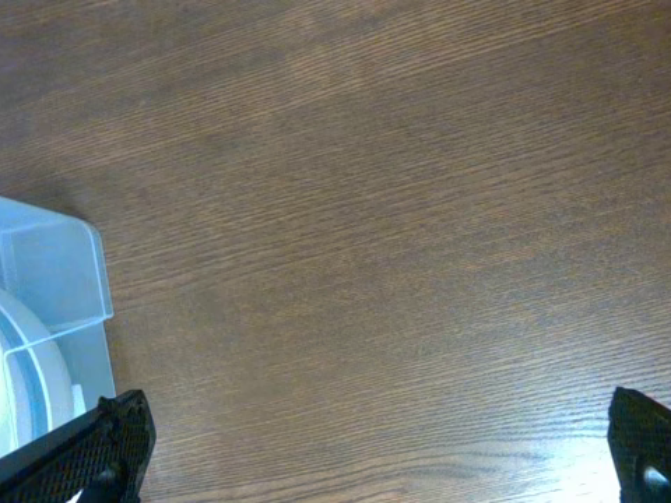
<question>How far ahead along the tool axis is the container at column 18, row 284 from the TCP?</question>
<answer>8.4 inches.</answer>
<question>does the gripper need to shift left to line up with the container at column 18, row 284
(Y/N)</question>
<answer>Y.</answer>
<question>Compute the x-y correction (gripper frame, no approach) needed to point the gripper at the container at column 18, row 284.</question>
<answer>10.1 inches left; 3.4 inches down.</answer>
